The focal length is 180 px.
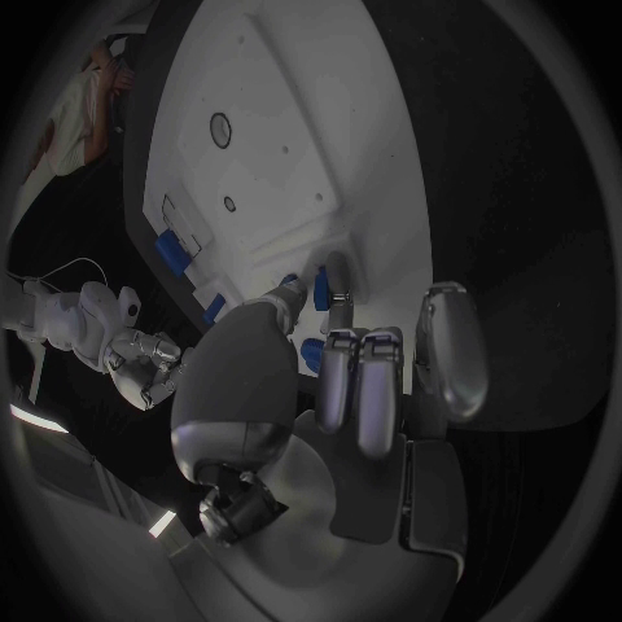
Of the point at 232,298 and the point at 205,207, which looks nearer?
the point at 205,207

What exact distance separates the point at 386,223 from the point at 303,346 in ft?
0.56

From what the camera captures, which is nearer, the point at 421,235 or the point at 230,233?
the point at 421,235

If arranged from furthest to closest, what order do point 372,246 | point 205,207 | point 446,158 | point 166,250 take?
point 166,250 > point 205,207 > point 372,246 > point 446,158

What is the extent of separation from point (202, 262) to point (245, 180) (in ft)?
0.57

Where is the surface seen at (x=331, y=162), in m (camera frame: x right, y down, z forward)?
(0.010, -0.072, 0.090)

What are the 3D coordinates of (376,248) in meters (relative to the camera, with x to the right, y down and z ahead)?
(0.044, -0.036, 0.115)

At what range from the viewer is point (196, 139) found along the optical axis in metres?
0.10

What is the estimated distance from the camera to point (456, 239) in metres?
0.09

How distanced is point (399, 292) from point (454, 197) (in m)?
0.07

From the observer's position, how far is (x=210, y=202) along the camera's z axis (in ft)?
0.48

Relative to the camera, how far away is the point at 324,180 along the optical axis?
0.09 meters

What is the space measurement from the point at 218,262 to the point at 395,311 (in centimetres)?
22.1

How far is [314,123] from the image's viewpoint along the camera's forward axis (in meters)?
0.08

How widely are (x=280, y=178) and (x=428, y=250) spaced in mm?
104

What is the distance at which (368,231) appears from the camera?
110 mm

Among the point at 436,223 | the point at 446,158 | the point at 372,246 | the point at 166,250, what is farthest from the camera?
the point at 166,250

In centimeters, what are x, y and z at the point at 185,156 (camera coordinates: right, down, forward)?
(-11.7, -11.4, 10.9)

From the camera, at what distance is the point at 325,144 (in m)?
0.08

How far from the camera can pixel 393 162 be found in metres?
0.08

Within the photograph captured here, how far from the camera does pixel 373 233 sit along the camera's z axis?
110mm

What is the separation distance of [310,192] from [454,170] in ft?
0.28

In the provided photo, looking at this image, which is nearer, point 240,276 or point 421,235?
point 421,235
